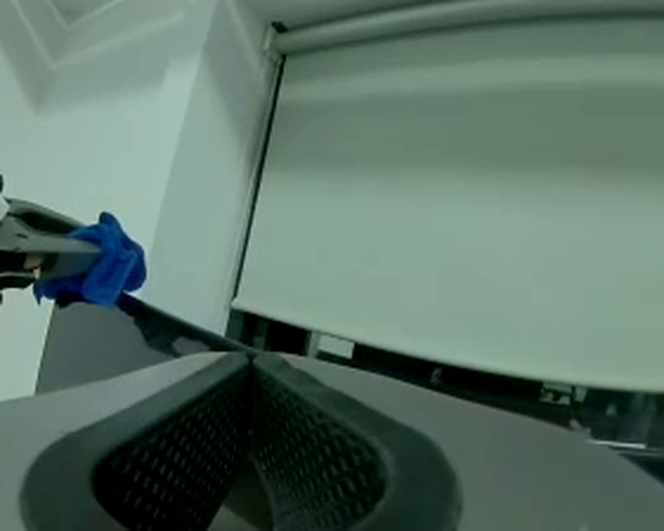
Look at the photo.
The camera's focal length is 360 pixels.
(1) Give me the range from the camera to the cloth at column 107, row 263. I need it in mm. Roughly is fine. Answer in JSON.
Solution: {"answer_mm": 298}
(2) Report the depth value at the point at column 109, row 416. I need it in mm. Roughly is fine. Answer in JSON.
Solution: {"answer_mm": 70}
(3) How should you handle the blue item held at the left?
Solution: Grip it gently but firmly, since it looks like soft, crumpled fabric that could slip or snag.
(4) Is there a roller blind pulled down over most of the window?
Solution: Yes, it is.
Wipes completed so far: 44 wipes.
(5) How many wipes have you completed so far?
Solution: I have completed 44 wipes so far.
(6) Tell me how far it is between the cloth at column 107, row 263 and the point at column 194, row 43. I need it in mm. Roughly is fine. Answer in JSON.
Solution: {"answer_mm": 495}
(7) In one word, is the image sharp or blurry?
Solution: Blurry
